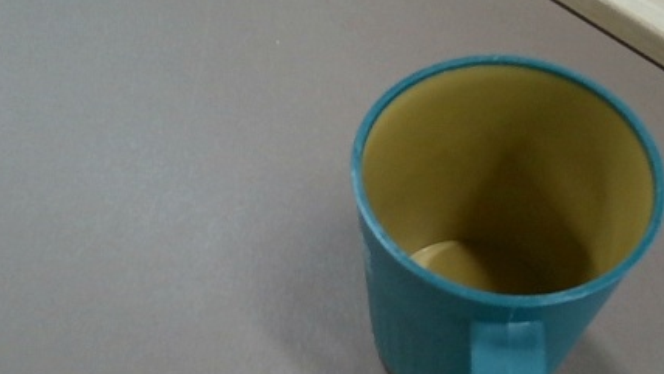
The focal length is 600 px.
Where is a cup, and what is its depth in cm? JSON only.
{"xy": [508, 180], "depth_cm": 20.9}
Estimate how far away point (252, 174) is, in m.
0.275
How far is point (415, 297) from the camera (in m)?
0.147
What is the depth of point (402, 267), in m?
0.139
